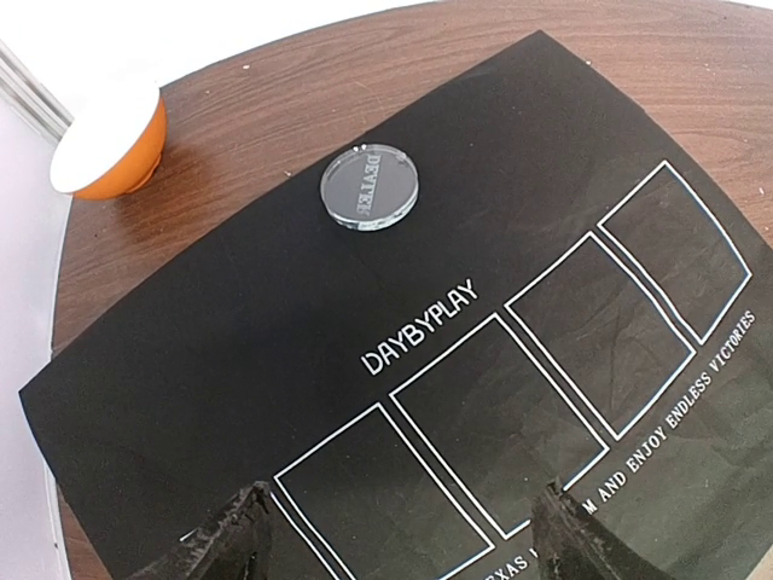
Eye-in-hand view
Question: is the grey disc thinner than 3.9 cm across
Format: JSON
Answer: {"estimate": false}

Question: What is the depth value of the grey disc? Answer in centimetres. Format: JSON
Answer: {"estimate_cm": 23.8}

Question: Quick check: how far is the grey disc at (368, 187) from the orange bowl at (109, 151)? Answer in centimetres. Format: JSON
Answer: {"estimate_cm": 20.1}

